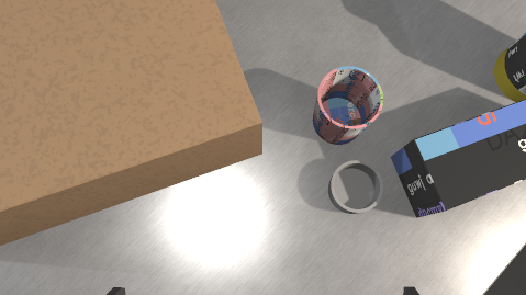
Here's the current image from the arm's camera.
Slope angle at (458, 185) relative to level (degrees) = 0
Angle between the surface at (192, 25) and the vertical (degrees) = 90
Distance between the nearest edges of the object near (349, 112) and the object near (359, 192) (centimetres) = 1.7
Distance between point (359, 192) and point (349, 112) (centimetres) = 6.7
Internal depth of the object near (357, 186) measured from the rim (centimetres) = 1.4
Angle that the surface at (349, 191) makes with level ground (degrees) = 0
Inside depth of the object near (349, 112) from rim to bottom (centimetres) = 4.6
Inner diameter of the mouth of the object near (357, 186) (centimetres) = 3.5
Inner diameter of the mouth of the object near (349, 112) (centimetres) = 4.3
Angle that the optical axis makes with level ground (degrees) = 74
